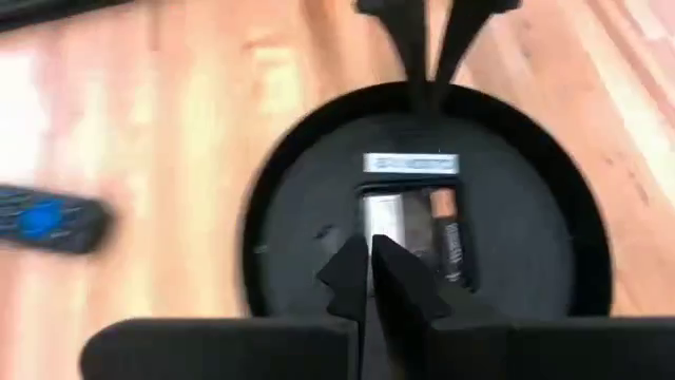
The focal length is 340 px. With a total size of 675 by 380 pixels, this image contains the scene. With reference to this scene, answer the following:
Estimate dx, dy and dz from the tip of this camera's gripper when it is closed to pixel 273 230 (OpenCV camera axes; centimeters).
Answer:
(-5.6, 0.7, 12.9)

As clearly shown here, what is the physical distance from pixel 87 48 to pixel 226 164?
0.221m

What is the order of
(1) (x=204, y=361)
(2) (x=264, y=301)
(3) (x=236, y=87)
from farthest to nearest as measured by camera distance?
1. (3) (x=236, y=87)
2. (2) (x=264, y=301)
3. (1) (x=204, y=361)

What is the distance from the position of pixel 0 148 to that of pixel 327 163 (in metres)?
0.297

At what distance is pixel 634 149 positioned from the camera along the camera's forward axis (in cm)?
24.8

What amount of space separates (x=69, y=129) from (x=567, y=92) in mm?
431

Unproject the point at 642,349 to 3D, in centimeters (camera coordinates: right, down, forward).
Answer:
(3.1, 1.6, 3.5)

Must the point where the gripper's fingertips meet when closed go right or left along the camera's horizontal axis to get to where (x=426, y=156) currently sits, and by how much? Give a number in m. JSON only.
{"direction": "right", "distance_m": 0.053}

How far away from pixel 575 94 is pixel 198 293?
12.85 inches

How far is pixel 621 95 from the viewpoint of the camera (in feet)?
0.877

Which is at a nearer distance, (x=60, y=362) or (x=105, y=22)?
(x=60, y=362)

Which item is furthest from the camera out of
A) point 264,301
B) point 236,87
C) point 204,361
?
point 236,87

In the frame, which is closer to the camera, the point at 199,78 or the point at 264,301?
the point at 264,301

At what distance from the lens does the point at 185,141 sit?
0.289 m

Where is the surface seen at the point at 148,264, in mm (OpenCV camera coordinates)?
(-142, 52, 251)

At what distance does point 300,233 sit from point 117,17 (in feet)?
1.069

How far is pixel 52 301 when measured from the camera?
24.6 cm

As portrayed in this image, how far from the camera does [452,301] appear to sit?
6.4 cm

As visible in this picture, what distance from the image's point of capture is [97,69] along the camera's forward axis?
333 mm

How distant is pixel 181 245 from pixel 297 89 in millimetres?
157

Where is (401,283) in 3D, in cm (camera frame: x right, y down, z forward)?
(1.3, 1.9, 7.2)

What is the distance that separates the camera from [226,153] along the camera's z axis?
279 mm

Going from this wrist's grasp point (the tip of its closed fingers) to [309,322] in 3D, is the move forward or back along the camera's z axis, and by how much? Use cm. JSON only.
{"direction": "back", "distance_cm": 7.4}

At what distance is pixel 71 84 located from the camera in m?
0.328

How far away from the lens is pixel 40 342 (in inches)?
9.29

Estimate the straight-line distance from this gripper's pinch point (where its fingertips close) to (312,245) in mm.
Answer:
124

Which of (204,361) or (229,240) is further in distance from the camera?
(229,240)
